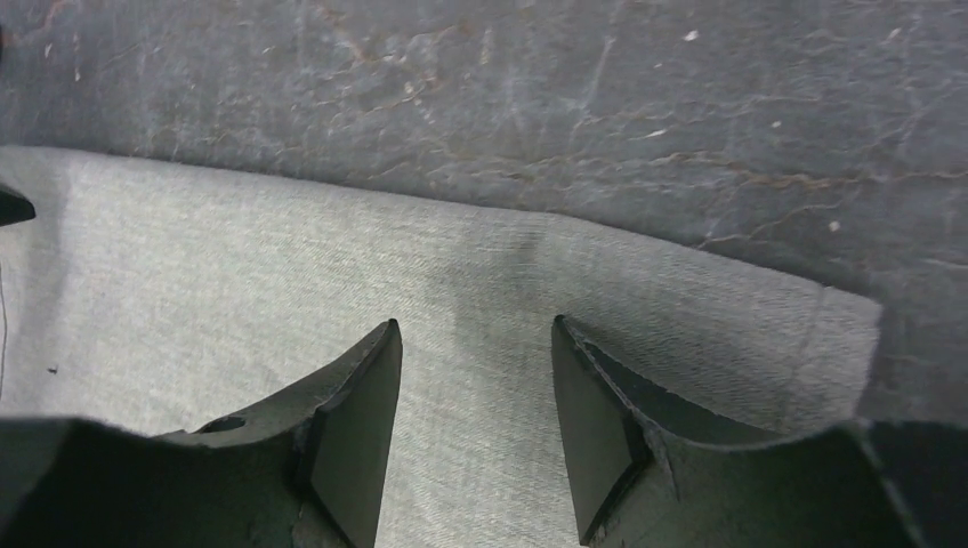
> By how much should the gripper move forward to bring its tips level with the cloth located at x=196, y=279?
About 0.073 meters
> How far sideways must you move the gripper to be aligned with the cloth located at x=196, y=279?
Left by 0.142 meters
